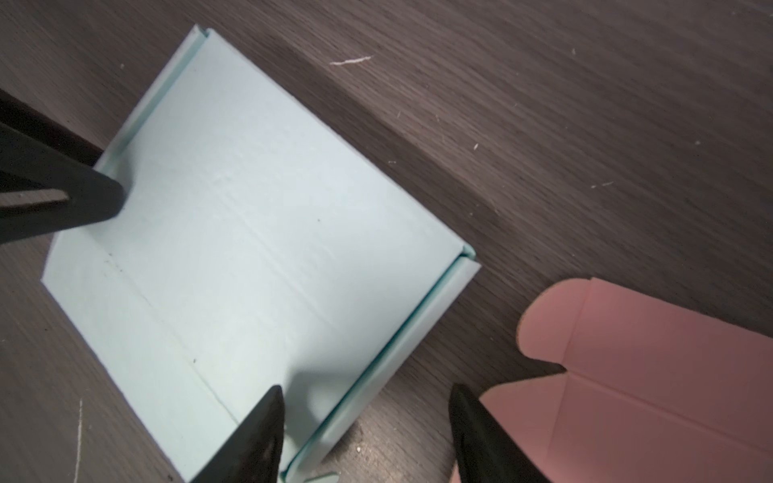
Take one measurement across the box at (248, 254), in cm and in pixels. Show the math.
Physical span ≈ 13.6 cm
Edges: (127, 401), (344, 140)
Apparent span = √((344 − 127)² + (401 − 140)²) = 339 px
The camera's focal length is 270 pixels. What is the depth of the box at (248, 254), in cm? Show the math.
Distance from the camera = focal length × physical span / apparent span = 270 × 13.6 / 339 = 10.8 cm
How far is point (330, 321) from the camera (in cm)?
9.8
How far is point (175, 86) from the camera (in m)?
0.121
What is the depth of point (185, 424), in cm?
10.7
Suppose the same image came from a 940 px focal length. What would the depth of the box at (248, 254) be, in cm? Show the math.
Distance from the camera = focal length × physical span / apparent span = 940 × 13.6 / 339 = 37.7 cm
